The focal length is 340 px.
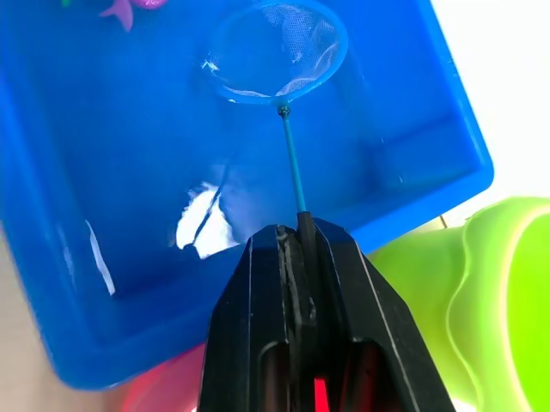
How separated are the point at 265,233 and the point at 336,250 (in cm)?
2.0

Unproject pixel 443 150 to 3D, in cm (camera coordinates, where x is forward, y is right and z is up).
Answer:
(18.2, 9.3, 2.8)

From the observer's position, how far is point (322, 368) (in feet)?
0.208

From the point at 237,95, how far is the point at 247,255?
4.54 inches

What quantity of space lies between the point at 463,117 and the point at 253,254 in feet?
0.493

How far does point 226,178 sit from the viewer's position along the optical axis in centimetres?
17.6

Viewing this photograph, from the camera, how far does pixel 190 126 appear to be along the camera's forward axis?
173mm

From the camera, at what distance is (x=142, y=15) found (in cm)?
17.0

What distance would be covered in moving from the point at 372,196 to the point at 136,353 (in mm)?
161

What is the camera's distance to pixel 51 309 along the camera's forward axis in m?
0.082

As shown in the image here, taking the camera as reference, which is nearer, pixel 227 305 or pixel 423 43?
pixel 227 305

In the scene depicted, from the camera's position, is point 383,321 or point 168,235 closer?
point 383,321

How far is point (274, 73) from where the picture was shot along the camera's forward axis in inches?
6.53

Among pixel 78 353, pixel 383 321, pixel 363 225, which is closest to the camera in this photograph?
pixel 383 321

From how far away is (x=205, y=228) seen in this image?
16.8 centimetres

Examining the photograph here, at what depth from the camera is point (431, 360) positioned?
0.184 feet

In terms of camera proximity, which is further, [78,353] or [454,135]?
[454,135]

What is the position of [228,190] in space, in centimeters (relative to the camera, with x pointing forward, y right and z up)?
(17.6, -2.3, 0.6)

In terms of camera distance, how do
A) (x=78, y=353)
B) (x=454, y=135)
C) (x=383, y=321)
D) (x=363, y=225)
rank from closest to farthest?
(x=383, y=321) → (x=78, y=353) → (x=363, y=225) → (x=454, y=135)

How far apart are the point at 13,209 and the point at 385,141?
19.3 centimetres

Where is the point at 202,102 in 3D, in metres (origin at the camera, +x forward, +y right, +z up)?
(0.177, -0.037, 0.053)

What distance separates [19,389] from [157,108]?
13.2 centimetres

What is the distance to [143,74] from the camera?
0.548 ft
